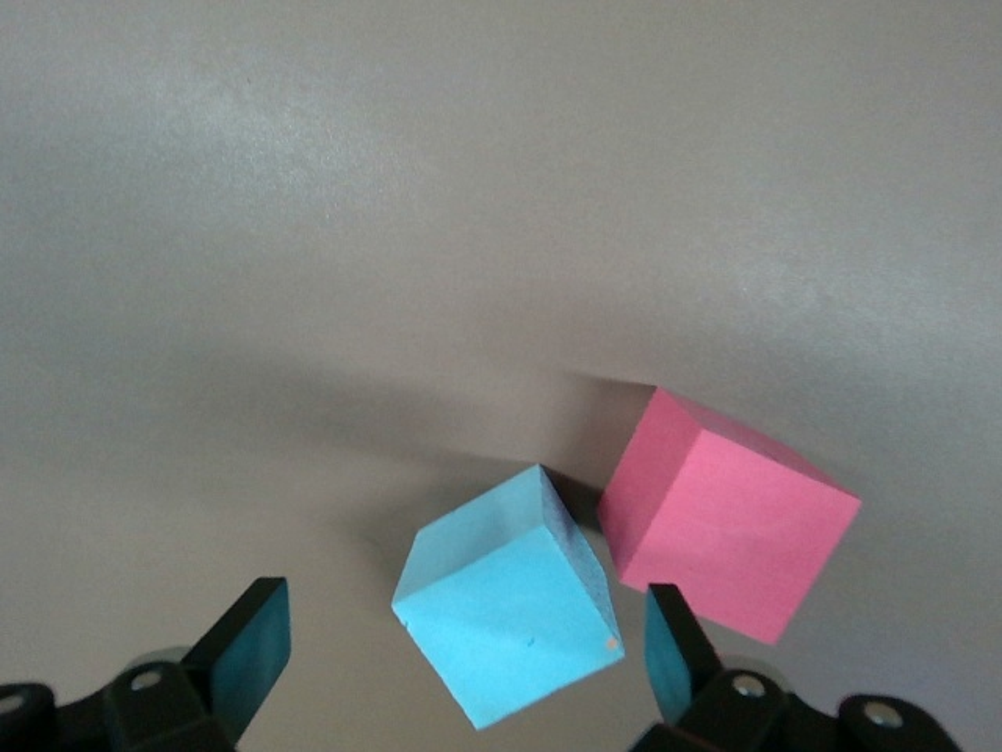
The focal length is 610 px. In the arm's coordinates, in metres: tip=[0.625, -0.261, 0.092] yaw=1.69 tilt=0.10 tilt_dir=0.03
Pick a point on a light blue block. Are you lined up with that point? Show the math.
Light blue block: at (504, 596)
Spot straight below the gripper: (479, 518)
Gap right in the picture: about 0.009 m
Gap up in the picture: about -0.018 m
Picture right, in the arm's axes = (cos(yaw), sin(yaw)) = (cos(1.69), sin(1.69)) = (-0.119, 0.993)
Picture up, in the arm's axes = (-sin(yaw), cos(yaw)) = (-0.993, -0.119)
Move = gap right * picture right + gap up * picture up = 0.009 * (-0.119, 0.993) + (-0.018) * (-0.993, -0.119) = (0.017, 0.011) m
Goal = tip + move = (0.625, -0.261) + (0.017, 0.011) = (0.642, -0.250) m
Distance to move = sqrt(0.017^2 + 0.011^2) = 0.02025 m
Lined up (within 0.02 m)? 0.02025 >= 0.02, so no
